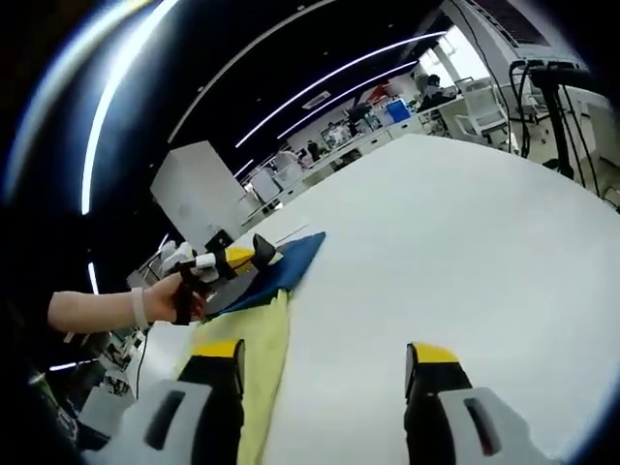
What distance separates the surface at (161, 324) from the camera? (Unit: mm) Estimated at 869 mm.
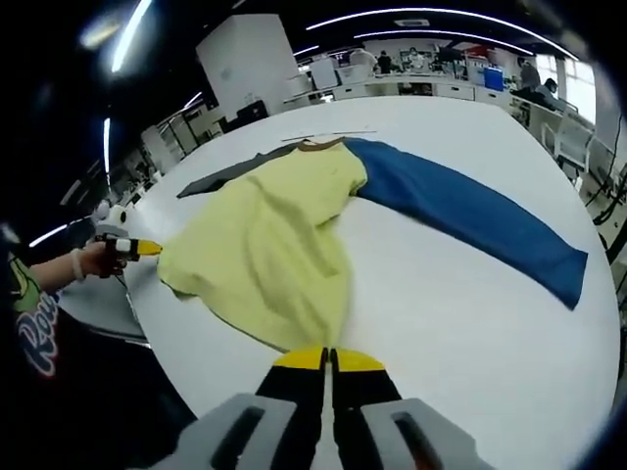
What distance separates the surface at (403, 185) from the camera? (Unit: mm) Estimated at 223 mm.
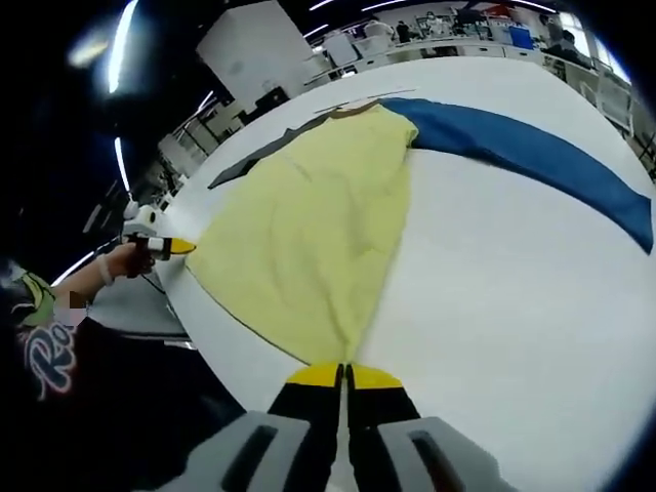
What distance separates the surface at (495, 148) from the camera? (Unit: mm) Estimated at 142 mm.
